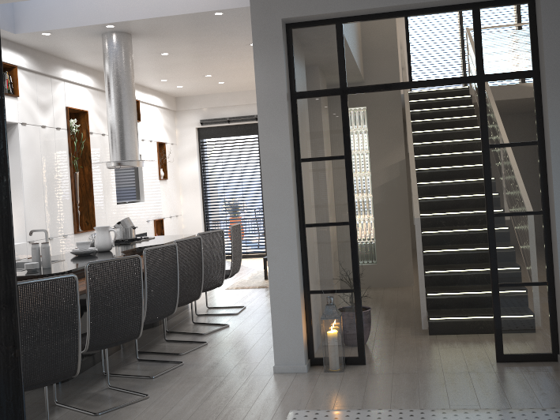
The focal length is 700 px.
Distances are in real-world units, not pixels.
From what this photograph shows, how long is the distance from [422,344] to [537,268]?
1262 millimetres

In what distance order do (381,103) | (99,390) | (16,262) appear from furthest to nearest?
(381,103)
(16,262)
(99,390)

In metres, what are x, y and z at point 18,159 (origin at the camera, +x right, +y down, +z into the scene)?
(-3.14, -0.61, 8.35)

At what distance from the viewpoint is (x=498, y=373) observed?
16.5 feet

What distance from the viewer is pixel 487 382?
484 centimetres

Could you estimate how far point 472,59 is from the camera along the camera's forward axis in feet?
17.2

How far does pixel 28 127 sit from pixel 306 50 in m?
4.53

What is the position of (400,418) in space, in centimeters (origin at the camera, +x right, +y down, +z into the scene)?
(71, 122, 418)

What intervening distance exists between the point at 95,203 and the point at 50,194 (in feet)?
4.28

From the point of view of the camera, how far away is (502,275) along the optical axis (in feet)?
17.3

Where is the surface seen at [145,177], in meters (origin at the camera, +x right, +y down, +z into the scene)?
(-2.38, -0.58, 12.37)

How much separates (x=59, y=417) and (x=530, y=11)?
14.4 ft

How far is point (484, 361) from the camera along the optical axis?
536cm

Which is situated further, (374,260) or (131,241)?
(374,260)

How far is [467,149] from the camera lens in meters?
9.05

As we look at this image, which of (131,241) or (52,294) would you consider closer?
(52,294)

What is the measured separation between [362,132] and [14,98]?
441 cm

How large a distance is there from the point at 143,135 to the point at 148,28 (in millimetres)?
4498

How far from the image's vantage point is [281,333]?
17.7 feet

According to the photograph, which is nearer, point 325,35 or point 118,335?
point 118,335

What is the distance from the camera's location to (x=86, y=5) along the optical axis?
7658 mm

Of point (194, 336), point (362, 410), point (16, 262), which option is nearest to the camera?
point (362, 410)

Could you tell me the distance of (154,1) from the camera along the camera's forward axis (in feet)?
24.7
